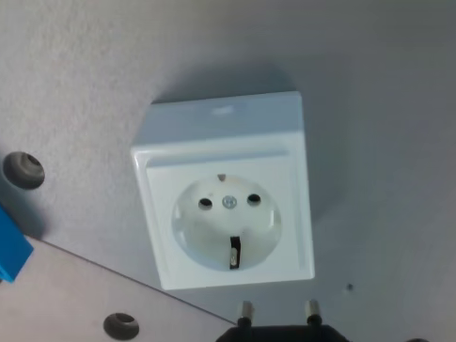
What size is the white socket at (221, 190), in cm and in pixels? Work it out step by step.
Actual span ≈ 7.4 cm
Endpoints: (214, 100), (230, 284)
Span in pixels = √((230 - 214)² + (284 - 100)²) = 185 px
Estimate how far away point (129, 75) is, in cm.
23.3
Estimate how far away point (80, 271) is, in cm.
27.9
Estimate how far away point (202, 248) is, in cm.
22.0
